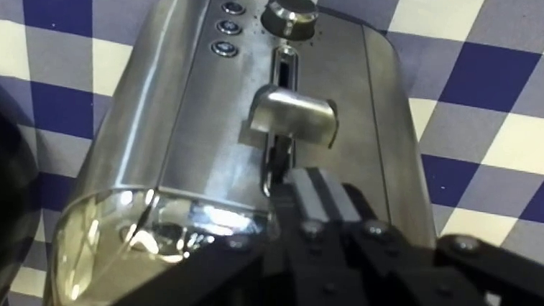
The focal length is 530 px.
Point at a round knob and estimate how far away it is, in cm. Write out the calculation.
Position in the image: (290, 16)
Endpoints: (264, 9), (315, 22)
Span in the image = √((315 − 264)² + (22 − 9)²) = 53 px
Real span ≈ 2.5 cm
Depth = focal length × real span ÷ span in the image = 530 × 2.5 ÷ 53 = 25.0 cm
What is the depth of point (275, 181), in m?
0.18
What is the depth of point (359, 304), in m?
0.10
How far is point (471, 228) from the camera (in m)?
0.39
